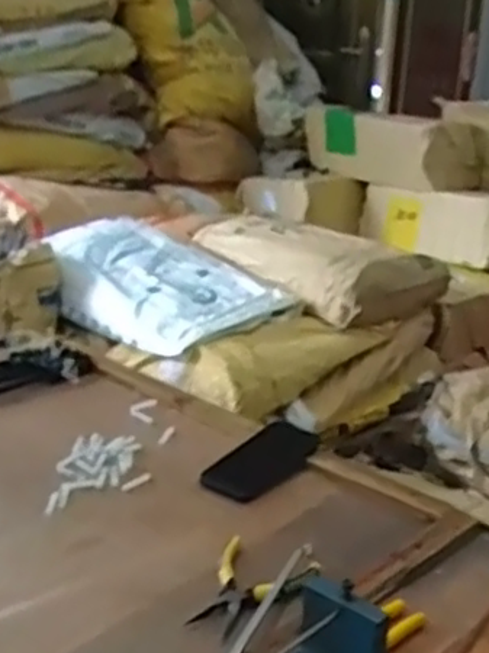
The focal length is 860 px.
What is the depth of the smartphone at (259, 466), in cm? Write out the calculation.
Opposite edges: (219, 494), (307, 431)
True size across the line of sight ≈ 13.6 cm
Size in pixels = √((307 − 219)² + (494 − 431)²) = 108 px
Distance = focal length × true size / size in pixels = 860 × 13.6 / 108 = 108.3 cm
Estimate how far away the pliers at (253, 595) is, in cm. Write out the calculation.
Opposite edges: (186, 622), (319, 564)
True size across the line of sight ≈ 14.3 cm
Size in pixels = √((319 − 186)² + (622 − 564)²) = 145 px
Distance = focal length × true size / size in pixels = 860 × 14.3 / 145 = 84.8 cm
